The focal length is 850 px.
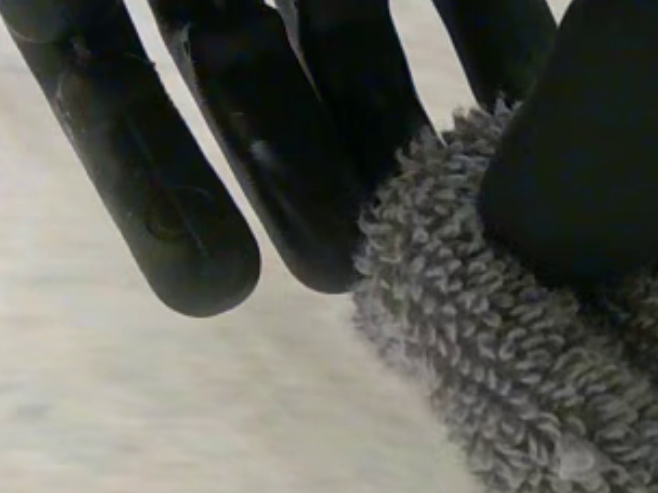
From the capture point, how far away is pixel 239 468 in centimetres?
56.7

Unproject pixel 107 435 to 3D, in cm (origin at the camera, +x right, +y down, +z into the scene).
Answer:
(-14.2, 12.3, 56.5)

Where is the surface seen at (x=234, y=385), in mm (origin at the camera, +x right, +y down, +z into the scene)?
(-63, 96, 586)

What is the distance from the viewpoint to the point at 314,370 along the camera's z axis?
596mm

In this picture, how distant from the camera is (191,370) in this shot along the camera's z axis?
0.585 meters

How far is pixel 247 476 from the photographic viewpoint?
566 millimetres

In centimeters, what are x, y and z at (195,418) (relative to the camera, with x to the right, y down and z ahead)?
(-8.7, 11.5, 57.5)

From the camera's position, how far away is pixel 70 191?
2.018 feet

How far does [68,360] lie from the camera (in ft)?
1.893

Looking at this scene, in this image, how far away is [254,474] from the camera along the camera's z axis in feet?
1.860

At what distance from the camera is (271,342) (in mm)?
599

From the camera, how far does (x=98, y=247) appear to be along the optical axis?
605mm

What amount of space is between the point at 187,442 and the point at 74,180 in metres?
0.199
